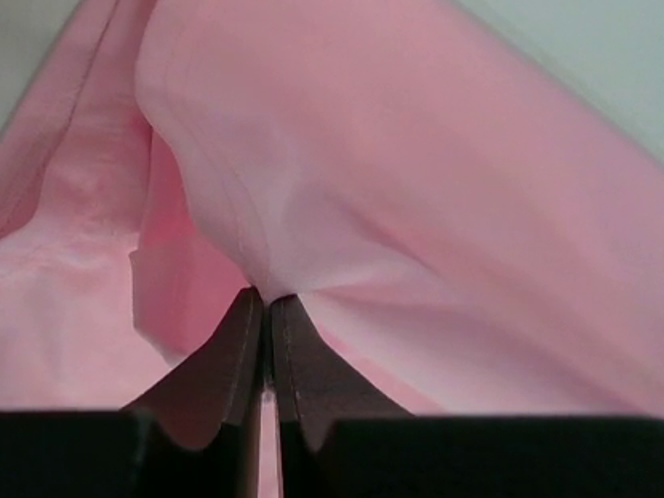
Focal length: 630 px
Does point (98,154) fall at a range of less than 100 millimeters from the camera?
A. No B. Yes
A.
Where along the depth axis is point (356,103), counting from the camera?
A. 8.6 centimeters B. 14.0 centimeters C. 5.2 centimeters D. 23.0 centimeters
D.
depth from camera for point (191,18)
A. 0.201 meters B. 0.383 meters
A.
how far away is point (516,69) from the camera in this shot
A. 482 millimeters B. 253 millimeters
B.
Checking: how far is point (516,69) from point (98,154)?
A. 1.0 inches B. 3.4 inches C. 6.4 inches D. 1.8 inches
C.
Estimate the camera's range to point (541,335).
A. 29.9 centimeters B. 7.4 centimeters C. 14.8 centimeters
A.
